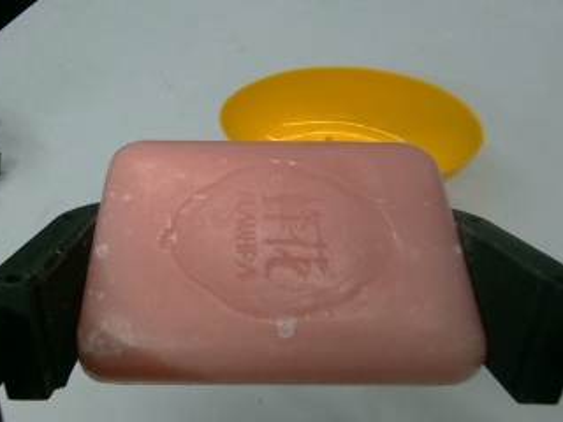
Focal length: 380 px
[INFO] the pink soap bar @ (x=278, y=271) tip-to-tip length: 3.0 in
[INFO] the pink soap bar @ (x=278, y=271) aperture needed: 2.0 in
